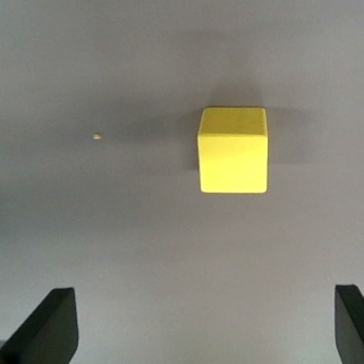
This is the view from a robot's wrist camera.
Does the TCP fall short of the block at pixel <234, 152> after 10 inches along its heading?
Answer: no
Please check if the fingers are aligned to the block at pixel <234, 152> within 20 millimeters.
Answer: no
